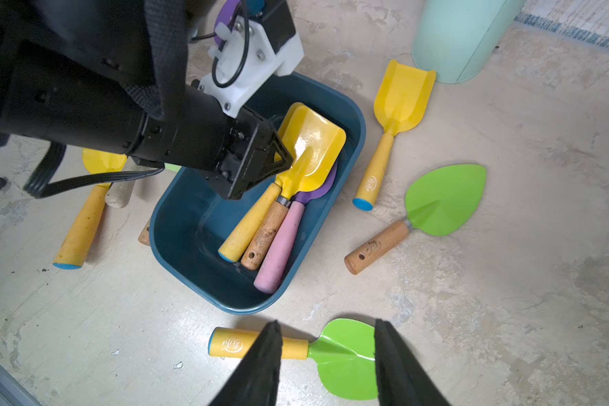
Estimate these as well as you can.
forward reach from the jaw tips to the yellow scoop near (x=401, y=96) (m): 0.30
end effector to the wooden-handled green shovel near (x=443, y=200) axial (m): 0.20
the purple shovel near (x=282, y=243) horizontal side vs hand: left
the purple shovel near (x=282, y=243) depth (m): 0.26
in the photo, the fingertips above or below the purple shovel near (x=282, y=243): below
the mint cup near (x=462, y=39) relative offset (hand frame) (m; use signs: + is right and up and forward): [0.17, 0.13, 0.29]
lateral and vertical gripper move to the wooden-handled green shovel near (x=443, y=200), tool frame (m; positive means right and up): [0.15, -0.04]
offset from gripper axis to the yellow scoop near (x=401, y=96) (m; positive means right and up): [0.10, 0.07]
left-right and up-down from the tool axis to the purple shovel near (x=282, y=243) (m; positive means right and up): [-0.05, -0.07]
